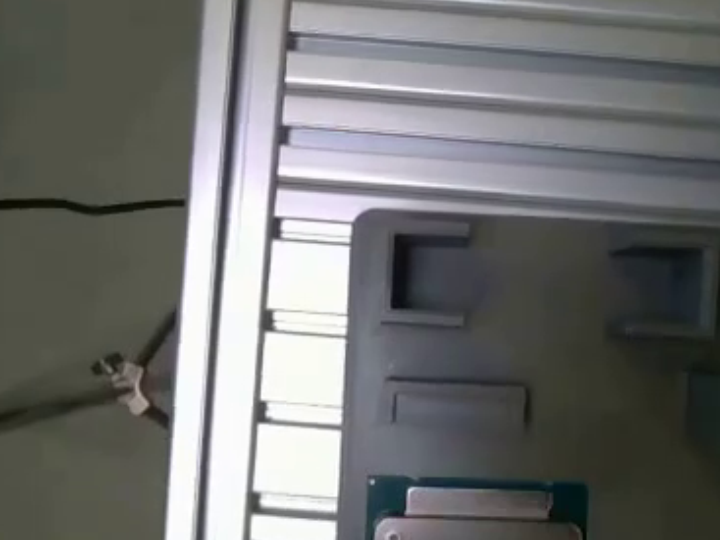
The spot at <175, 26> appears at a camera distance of 121 cm.
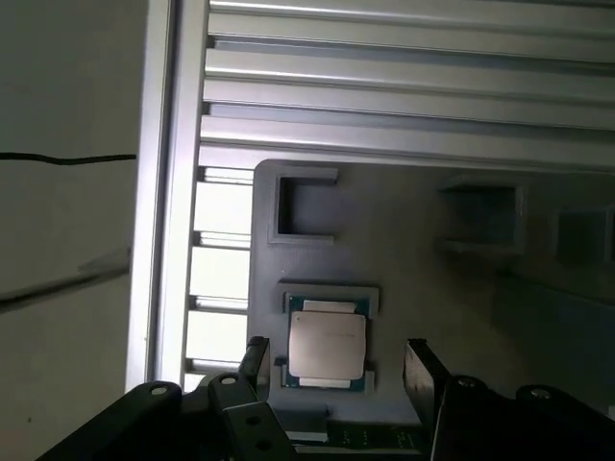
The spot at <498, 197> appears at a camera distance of 20 cm.
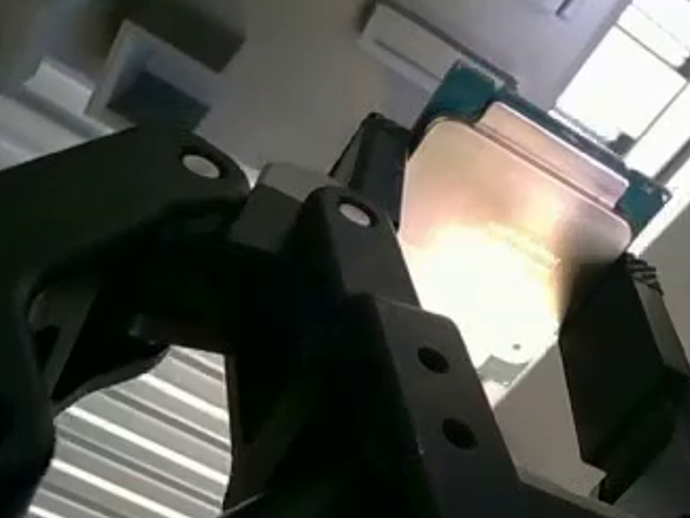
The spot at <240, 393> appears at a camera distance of 10 cm.
